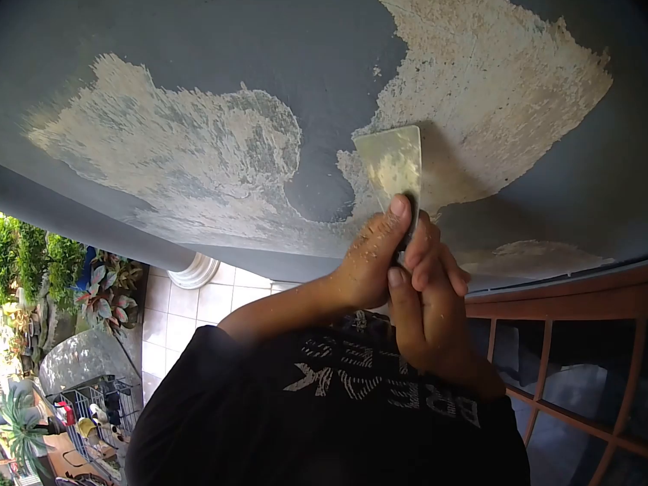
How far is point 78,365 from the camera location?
4.495ft

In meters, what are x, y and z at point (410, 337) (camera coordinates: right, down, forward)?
(0.070, 0.075, 0.195)

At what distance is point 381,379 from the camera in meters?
0.216

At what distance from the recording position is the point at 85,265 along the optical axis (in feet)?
4.298

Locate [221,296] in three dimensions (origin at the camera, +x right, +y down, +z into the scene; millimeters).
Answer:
(-779, 400, 1874)

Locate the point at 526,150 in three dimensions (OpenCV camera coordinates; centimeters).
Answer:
(16.4, -7.7, 15.8)

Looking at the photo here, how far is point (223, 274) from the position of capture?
1.846m

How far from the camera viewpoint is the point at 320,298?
255mm

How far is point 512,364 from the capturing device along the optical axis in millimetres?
1237

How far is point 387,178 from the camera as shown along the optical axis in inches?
7.46

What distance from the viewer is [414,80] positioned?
0.421 ft

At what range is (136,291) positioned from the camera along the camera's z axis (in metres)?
1.728
